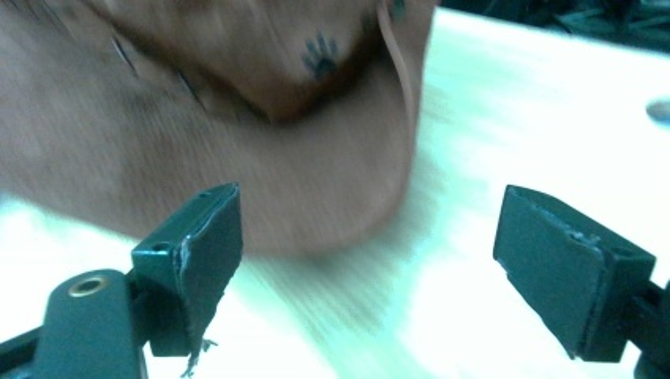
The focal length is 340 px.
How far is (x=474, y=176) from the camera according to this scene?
0.881 feet

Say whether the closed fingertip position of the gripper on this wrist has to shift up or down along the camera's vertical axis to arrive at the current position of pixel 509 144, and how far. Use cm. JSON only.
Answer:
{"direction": "up", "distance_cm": 4.4}

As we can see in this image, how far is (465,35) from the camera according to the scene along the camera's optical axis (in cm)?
42.5

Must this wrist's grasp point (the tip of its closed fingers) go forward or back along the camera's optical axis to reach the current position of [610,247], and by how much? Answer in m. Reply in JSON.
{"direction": "back", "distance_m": 0.048}

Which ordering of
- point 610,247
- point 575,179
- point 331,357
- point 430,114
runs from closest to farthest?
point 610,247 → point 331,357 → point 575,179 → point 430,114

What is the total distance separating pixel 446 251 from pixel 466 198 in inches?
1.99

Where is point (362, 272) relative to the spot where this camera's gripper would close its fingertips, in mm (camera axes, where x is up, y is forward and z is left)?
(-49, 116, -10)

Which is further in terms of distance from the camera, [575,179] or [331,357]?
[575,179]

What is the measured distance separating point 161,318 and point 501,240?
0.084 meters

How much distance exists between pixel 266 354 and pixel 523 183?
215 mm

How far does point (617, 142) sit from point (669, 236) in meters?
0.088

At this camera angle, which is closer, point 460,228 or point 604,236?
point 604,236

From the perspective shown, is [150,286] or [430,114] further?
[430,114]

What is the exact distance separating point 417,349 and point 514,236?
12.9 cm

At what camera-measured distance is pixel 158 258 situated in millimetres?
63

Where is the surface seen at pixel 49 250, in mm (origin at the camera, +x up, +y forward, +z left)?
(-52, 287, 240)

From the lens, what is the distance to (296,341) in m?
0.204

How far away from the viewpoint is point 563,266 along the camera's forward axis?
0.072m

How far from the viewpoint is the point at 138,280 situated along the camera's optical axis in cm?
6.4

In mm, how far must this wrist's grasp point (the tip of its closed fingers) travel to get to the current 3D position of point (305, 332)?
127

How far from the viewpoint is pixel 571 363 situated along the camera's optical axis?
173mm

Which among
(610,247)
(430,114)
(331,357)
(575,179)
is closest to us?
(610,247)

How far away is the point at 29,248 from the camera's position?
0.289 m

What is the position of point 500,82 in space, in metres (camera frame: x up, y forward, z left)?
(0.108, 0.346, -0.168)

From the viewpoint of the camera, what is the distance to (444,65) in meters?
0.386

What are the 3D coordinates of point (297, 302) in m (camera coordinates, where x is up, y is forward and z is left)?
(-0.073, 0.221, 0.024)

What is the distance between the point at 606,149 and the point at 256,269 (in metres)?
0.281
